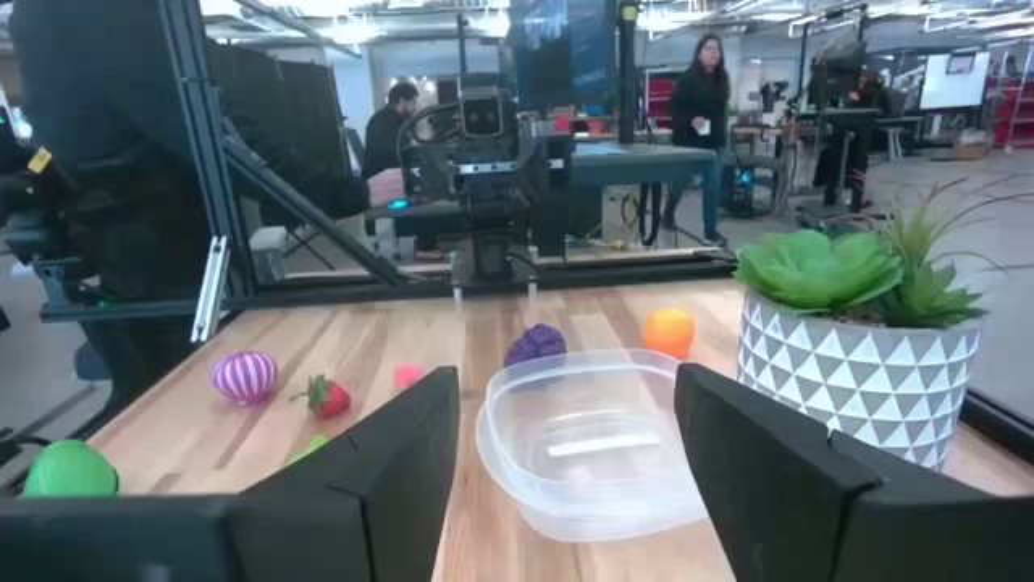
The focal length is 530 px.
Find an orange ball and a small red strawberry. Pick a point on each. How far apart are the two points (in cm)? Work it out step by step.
Orange ball: pixel (669, 330), depth: about 53.0 cm
Small red strawberry: pixel (328, 396), depth: about 45.9 cm
Difference in the image plane: about 32.3 cm
Depth difference = 53.0 - 45.9 = 7.1 cm
Distance = sqrt(difference in the image plane^2 + depth difference^2) = sqrt(32.3^2 + 7.1^2) = 33.1 cm
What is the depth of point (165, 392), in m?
0.528
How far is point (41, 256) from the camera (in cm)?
69.8
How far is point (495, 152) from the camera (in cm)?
57.8
